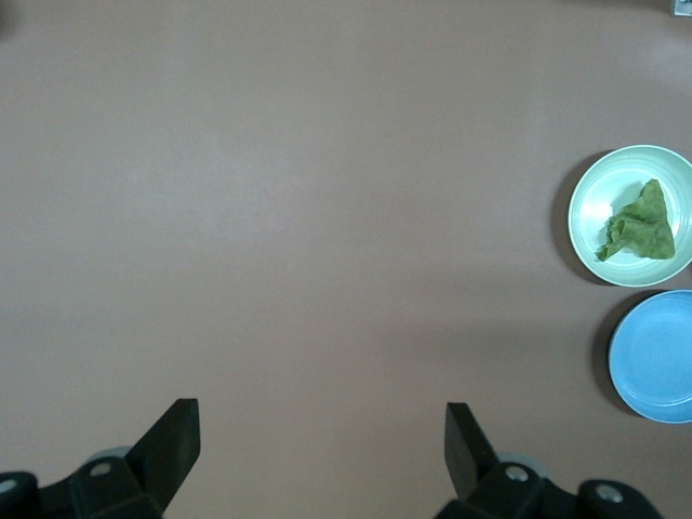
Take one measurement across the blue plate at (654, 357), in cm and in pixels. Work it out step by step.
Real size ≈ 18.0 cm
Edges: (649, 297), (649, 418)
Apparent size = 418 - 297 = 121 px
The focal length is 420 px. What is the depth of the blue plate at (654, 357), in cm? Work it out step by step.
Distance from the camera = focal length * real size / apparent size = 420 * 18.0 / 121 = 62.5 cm
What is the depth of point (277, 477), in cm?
64.1
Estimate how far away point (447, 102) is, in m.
0.595
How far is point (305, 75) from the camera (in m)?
0.593
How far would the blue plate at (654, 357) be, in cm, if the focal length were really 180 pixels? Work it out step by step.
Distance from the camera = focal length * real size / apparent size = 180 * 18.0 / 121 = 26.8 cm
